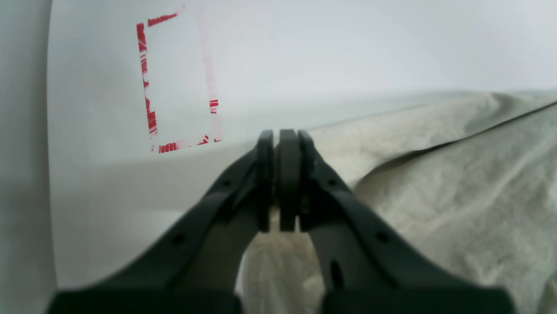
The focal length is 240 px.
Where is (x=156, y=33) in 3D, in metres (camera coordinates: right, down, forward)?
(-0.141, -0.140, 0.261)

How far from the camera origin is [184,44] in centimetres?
25.1

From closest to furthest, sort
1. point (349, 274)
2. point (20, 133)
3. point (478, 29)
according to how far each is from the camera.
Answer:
point (349, 274), point (478, 29), point (20, 133)

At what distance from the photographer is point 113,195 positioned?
26.1cm

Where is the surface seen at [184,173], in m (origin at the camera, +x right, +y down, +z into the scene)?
(-0.101, 0.014, 0.242)

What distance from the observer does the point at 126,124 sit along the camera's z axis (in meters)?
0.263

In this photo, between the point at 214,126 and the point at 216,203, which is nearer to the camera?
the point at 216,203

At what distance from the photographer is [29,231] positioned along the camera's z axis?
34.8 centimetres

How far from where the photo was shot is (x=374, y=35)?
0.211m

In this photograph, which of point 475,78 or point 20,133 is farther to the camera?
point 20,133

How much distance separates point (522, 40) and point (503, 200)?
0.136m

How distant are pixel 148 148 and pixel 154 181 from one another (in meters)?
0.036

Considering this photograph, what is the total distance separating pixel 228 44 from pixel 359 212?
0.745 ft

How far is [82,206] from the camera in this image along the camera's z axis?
0.895 ft

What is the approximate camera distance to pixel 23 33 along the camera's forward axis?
1.215 ft

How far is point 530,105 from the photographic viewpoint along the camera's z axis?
186mm

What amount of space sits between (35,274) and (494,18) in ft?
2.091
